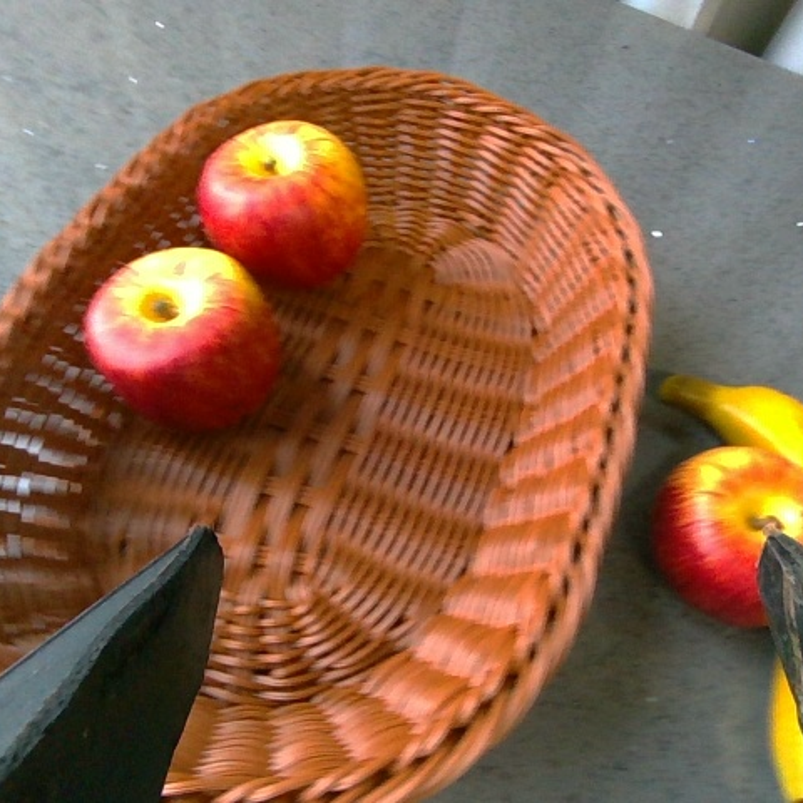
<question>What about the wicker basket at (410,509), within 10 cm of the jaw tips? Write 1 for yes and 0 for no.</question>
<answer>0</answer>
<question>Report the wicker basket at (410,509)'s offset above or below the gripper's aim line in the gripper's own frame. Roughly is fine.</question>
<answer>down: 11 cm</answer>
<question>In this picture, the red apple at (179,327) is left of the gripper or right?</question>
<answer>left</answer>
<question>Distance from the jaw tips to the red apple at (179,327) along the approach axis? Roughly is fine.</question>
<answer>15 cm</answer>
